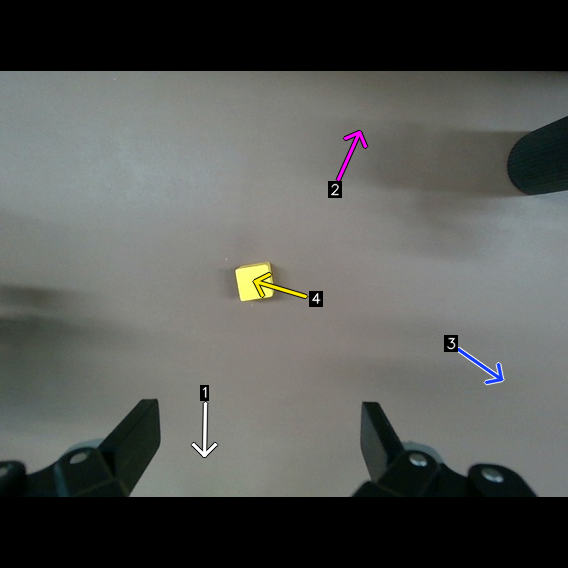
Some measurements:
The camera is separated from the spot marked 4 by 512 millimetres.
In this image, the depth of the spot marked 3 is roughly 581 millimetres.
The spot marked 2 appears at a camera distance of 522 millimetres.
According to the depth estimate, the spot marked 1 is 614 millimetres from the camera.
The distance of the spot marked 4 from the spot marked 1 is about 342 millimetres.
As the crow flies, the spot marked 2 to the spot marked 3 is 475 millimetres.
